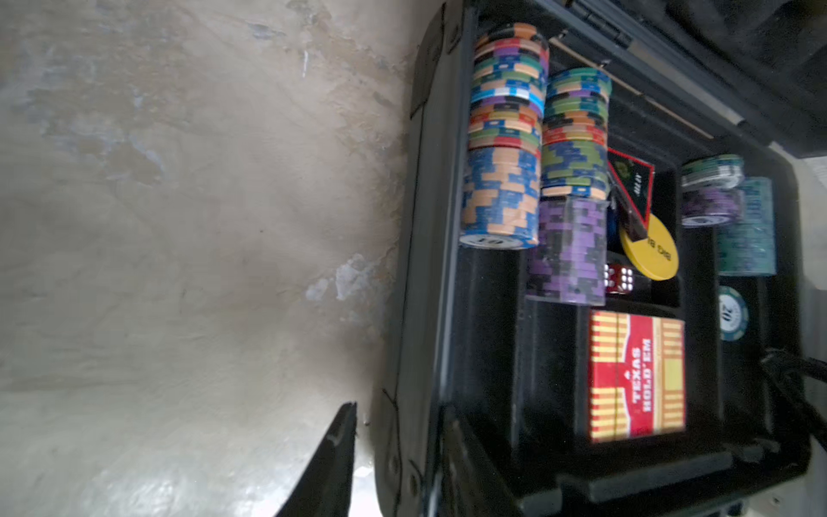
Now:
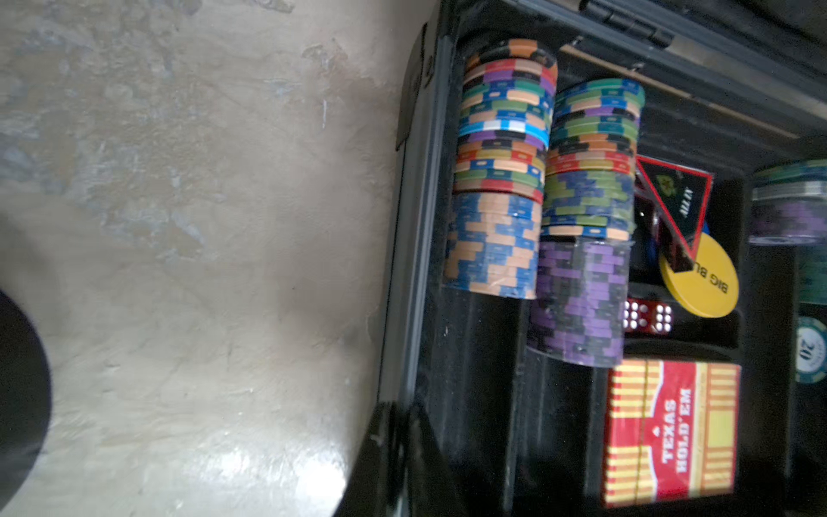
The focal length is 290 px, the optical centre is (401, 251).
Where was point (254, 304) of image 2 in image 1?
[217, 243]
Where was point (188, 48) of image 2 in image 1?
out of view
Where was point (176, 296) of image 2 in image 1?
[125, 224]
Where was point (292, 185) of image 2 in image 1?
[268, 127]
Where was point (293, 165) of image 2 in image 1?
[270, 107]
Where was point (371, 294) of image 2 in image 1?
[343, 246]
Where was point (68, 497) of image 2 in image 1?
out of view
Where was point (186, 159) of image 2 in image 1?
[153, 80]
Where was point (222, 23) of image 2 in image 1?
out of view
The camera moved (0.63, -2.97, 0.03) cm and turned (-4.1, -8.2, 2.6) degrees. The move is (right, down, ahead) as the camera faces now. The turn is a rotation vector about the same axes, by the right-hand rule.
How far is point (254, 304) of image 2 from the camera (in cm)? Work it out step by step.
In image 1: (217, 243)
Lens distortion: small
Corrected for the turn = (217, 243) rotated by (4.1, 8.2, -2.6) degrees = (270, 230)
Parallax in y = 230 − 304 = -74 px
Pixels from centre = 230 − 251 = -21 px
Depth = (focal length × move down − pixels from centre × move ahead) ÷ parallax = (290 × (-2.97) − (-21) × 0.03) ÷ (-74) = (-861.3 − (-0.63)) ÷ (-74) = -860.67 ÷ (-74) = 11.6 cm
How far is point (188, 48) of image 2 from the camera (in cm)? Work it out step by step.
In image 1: out of view, so can't triangulate
Depth ≈ 11.7 cm
